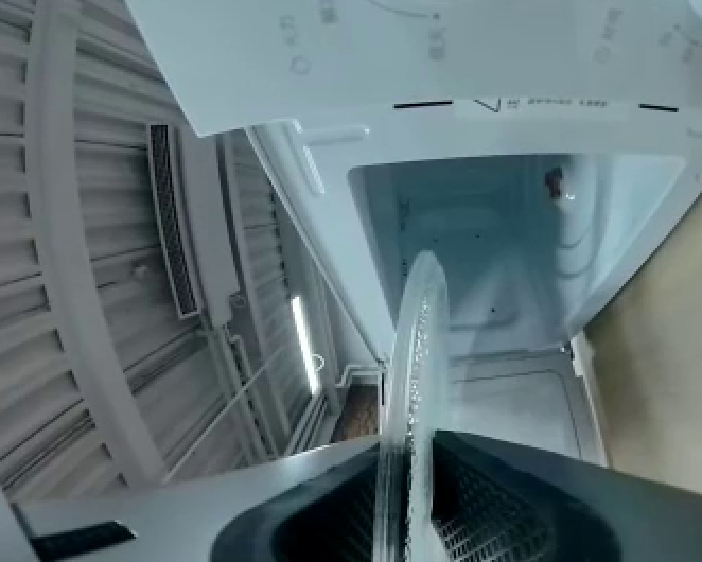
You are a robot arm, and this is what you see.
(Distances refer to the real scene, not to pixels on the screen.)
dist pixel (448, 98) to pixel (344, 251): 5 in.
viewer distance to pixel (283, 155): 5 in.
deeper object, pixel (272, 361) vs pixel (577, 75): Pixel (272, 361).
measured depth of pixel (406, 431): 4 in.
